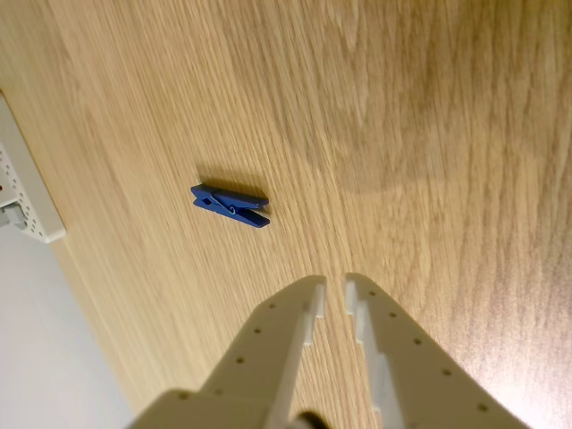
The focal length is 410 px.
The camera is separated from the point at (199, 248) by 22.1cm.
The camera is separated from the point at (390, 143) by 11.7cm.
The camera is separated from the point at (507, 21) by 7.7cm.
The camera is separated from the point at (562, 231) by 8.8cm.
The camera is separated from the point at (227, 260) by 20.8cm.
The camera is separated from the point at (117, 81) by 20.2cm.
